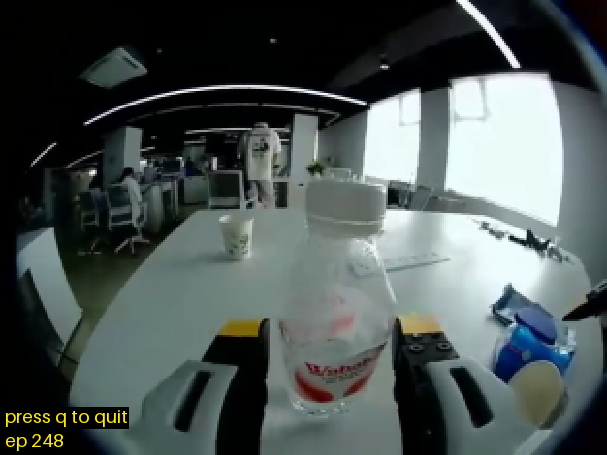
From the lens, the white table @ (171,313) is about 0.7 ft away.
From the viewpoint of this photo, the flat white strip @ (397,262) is 1.4 ft away.
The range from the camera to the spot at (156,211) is 7.1 ft.
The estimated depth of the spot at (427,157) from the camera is 9.0 ft.
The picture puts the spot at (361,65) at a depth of 8.5 ft.
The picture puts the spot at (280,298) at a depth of 0.9 ft.
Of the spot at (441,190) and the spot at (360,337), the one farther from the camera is the spot at (441,190).
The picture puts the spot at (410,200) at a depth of 7.4 ft.
